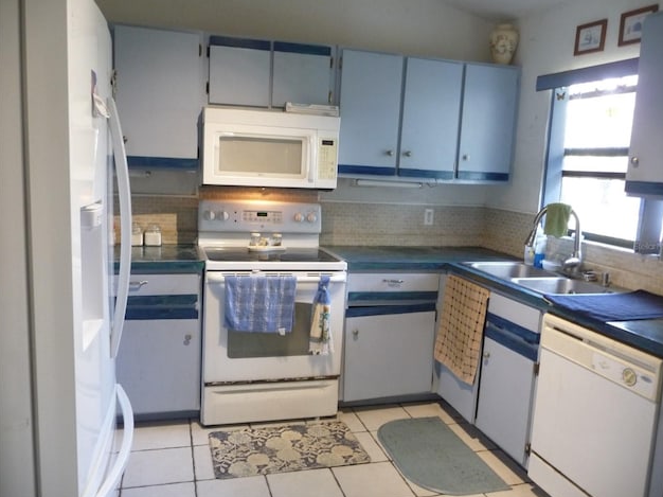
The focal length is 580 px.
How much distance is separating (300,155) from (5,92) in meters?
2.04

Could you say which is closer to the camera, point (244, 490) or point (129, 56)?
point (244, 490)

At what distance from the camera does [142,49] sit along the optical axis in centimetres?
291

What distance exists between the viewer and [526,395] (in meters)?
2.56

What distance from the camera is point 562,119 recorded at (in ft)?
11.0

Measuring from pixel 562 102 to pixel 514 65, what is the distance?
1.59 feet

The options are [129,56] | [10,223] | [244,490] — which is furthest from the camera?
[129,56]

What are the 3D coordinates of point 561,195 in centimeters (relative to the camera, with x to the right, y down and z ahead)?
(136, -31, 340)

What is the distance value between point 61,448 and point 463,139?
2.84 meters

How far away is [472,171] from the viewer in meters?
3.54

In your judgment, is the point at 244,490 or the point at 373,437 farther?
the point at 373,437

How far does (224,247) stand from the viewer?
3.30 m

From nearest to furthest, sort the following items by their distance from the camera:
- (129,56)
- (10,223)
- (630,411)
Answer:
1. (10,223)
2. (630,411)
3. (129,56)

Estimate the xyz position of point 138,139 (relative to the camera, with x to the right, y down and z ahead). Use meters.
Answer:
(-0.99, -0.56, 2.97)

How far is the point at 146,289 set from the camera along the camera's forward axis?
9.17ft

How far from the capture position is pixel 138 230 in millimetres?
3168

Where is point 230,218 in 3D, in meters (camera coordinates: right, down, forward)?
(-0.58, -0.17, 3.29)

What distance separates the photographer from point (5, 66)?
115cm

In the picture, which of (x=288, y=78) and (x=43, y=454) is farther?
(x=288, y=78)

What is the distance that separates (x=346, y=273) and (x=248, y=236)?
0.66 metres

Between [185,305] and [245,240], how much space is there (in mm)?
637

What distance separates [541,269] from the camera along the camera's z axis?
3.20 metres

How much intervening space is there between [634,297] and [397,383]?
1330 mm
